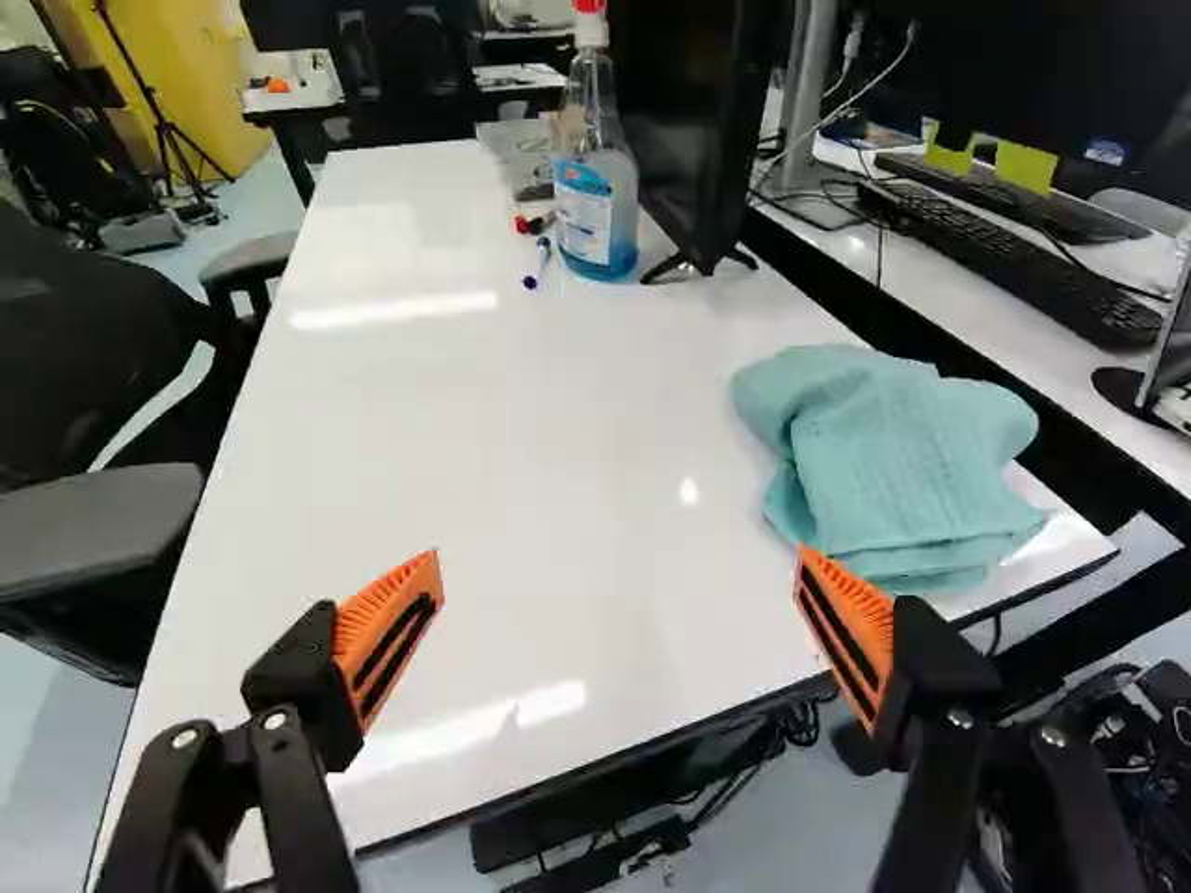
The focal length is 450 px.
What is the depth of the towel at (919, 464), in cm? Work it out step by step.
Actual size ≈ 16.5 cm
Opposite edges: (770, 478), (1018, 455)
Size in the image = √((1018 - 770)² + (478 - 455)²) = 249 px
Distance = focal length × actual size / size in the image = 450 × 16.5 / 249 = 29.8 cm
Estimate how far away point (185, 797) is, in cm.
8.9
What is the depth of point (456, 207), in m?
0.718
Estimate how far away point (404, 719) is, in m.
0.222
